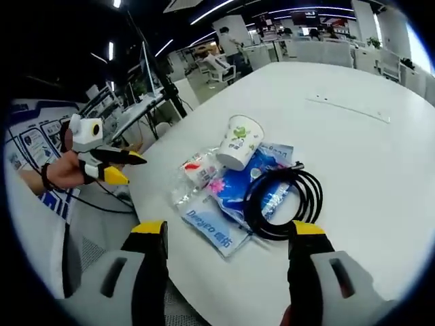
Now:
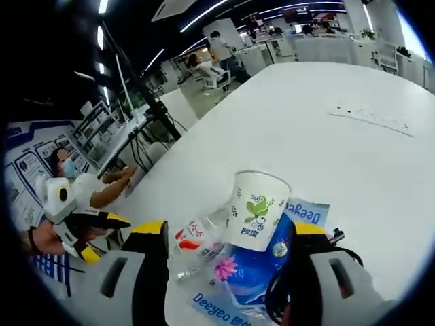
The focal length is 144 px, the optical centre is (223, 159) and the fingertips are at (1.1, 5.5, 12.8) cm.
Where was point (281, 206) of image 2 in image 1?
[255, 138]
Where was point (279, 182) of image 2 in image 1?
[256, 124]
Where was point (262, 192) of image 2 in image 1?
[243, 125]
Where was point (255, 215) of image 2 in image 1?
[237, 137]
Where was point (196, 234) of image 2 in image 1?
[198, 159]
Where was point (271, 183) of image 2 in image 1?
[250, 122]
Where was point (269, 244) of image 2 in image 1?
[248, 164]
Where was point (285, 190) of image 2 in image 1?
[259, 130]
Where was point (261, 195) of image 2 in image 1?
[242, 127]
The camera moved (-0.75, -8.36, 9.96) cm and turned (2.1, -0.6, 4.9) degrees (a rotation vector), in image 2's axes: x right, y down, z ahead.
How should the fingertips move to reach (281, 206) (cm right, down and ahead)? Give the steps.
In image 1: (255, 138)
Lens distortion: too large to triangulate
Depth ~ 13.9 cm
Right of the camera ~ 6.2 cm
Down from the camera ~ 5.1 cm
Offset = (right, down, depth) - fingertips = (6.2, 5.1, 13.9) - (1.1, 5.5, 12.8) = (5.1, -0.4, 1.1) cm
Would the fingertips close on that exact spot? no
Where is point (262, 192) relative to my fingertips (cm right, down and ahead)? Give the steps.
In image 1: (243, 125)
Lens distortion: small
Corrected for the turn = (243, 125) rotated by (-2.1, 0.6, -4.9) degrees = (242, 129)
Shift in y = 129 - 192 = -63 px
Pixels from centre = 129 - 159 = -30 px
Depth = (focal length * move down - pixels from centre * move ahead) / shift = (144 * (-8.36) - (-30) * 9.96) / (-63) = (-1203.84 - (-298.8)) / (-63) = -905.04 / (-63) = 14.4 cm
Right of the camera ~ 4.1 cm
Down from the camera ~ 3.5 cm
Offset = (right, down, depth) - fingertips = (4.1, 3.5, 14.4) - (1.1, 5.5, 12.8) = (3.0, -2.0, 1.6) cm
Would the fingertips close on that exact spot? no
